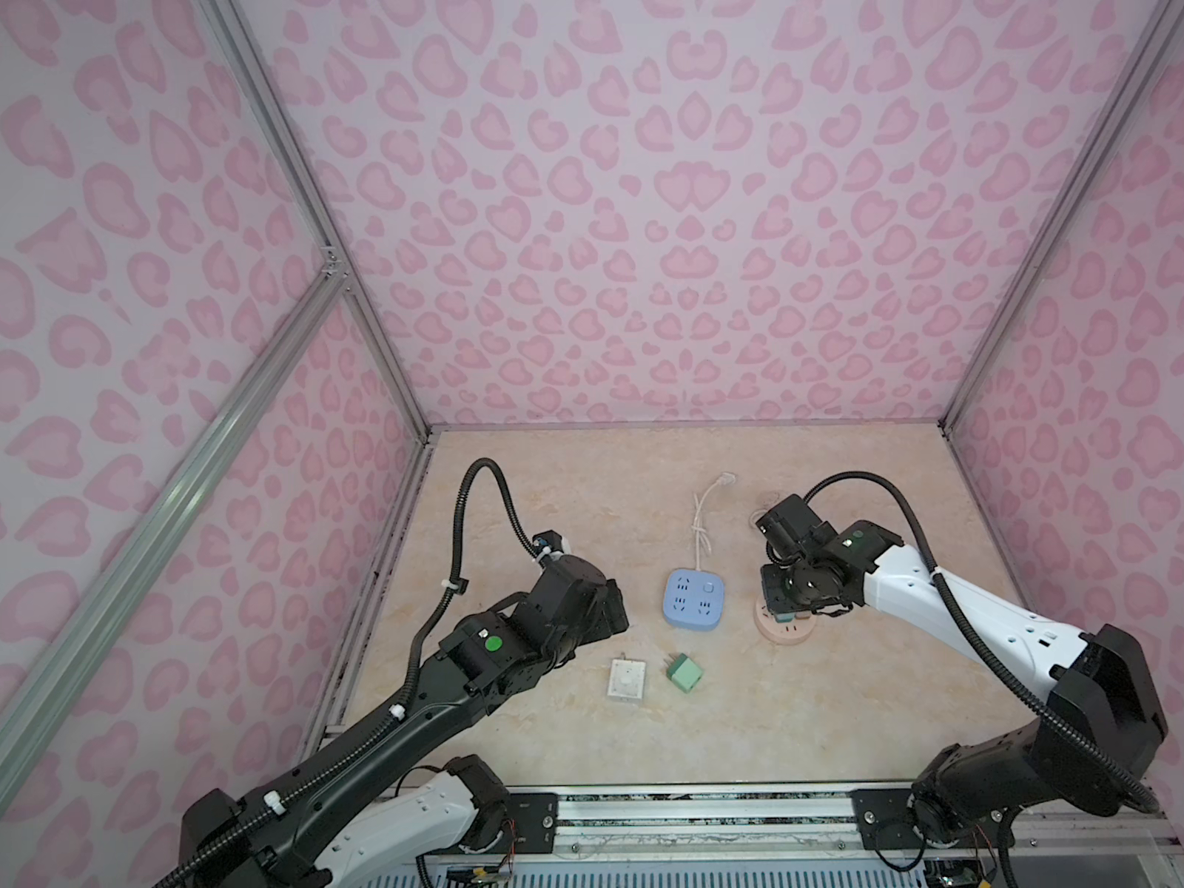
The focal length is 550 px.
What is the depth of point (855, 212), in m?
0.918
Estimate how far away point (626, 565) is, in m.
1.009
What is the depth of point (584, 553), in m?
1.030
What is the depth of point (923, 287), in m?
1.021
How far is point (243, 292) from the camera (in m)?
0.757
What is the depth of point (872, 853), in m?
0.720
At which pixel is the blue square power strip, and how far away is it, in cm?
(695, 599), 93.5 cm
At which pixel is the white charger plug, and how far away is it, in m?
(625, 675), 0.853 m
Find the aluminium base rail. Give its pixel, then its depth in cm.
(732, 828), 75.9 cm
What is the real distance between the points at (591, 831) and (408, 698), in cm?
41.9
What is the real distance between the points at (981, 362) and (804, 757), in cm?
83.0
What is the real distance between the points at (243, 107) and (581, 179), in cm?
45.9
